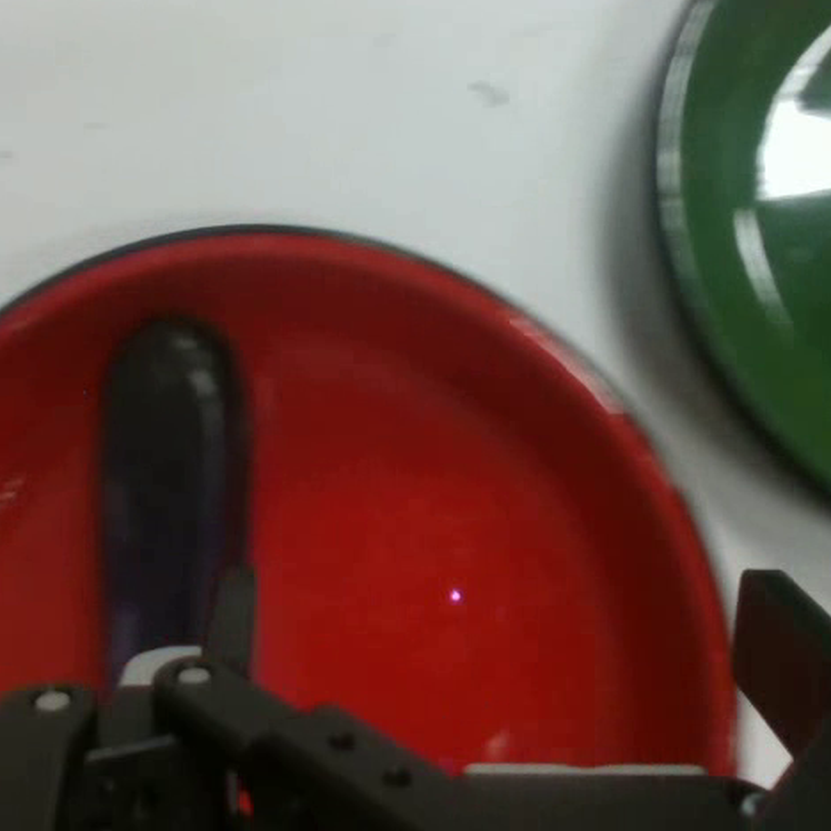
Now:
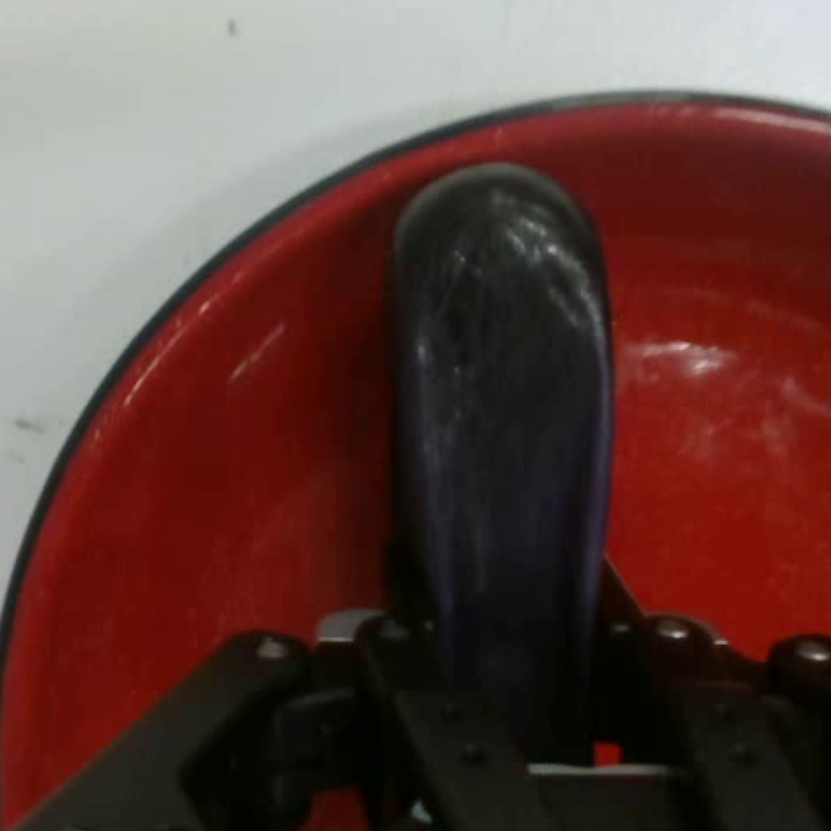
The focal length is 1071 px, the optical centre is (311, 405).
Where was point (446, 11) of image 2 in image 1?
[173, 139]
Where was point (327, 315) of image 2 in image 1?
[64, 373]
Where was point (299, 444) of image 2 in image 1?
[49, 467]
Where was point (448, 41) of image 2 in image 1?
[173, 162]
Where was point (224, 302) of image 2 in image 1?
out of view
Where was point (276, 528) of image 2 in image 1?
[32, 529]
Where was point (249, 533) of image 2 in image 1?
[12, 534]
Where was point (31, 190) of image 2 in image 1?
out of view
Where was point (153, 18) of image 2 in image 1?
out of view
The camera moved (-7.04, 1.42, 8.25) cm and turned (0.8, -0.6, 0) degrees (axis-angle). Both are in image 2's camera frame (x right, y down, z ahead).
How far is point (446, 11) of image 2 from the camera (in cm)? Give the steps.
Match in image 1: (173, 139)
Lens distortion: small
With the camera's turn undone = (173, 139) rotated by (-0.8, 0.6, 0) degrees = (185, 155)
Shift in x = 185 − 446 = -261 px
Pixels from centre = 185 − 311 = -126 px
Depth = (focal length × move right − pixels from centre × move ahead) / shift = (1071 × (-7.04) − (-126) × 8.25) / (-261) = (-7539.84 − (-1039.5)) / (-261) = -6500.34 / (-261) = 24.9 cm
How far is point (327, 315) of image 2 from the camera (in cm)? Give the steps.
Match in image 1: (64, 373)
Lens distortion: small
With the camera's turn undone = (64, 373) rotated by (-0.8, 0.6, 0) degrees = (76, 388)
Shift in x = 76 − 327 = -251 px
Pixels from centre = 76 − 311 = -235 px
Depth = (focal length × move right − pixels from centre × move ahead) / shift = (1071 × (-7.04) − (-235) × 8.25) / (-251) = (-7539.84 − (-1938.75)) / (-251) = -5601.09 / (-251) = 22.3 cm
